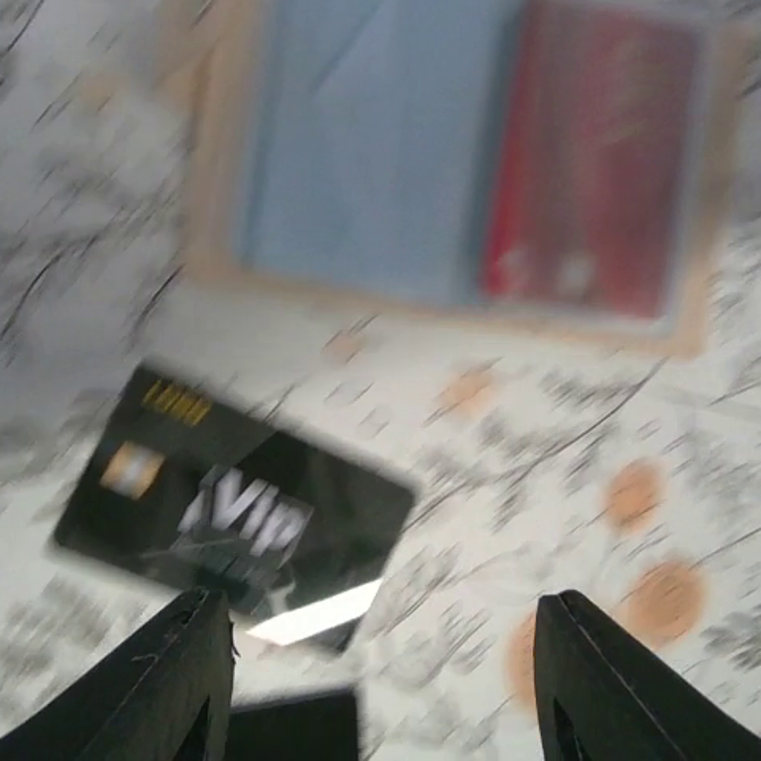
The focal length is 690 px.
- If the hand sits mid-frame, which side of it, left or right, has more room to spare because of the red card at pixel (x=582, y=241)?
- left
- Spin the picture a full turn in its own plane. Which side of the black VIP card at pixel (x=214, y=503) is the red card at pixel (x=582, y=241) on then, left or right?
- right
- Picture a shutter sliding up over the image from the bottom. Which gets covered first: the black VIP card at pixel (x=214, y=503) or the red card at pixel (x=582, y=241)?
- the black VIP card
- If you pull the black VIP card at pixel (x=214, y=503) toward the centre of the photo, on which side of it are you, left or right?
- right
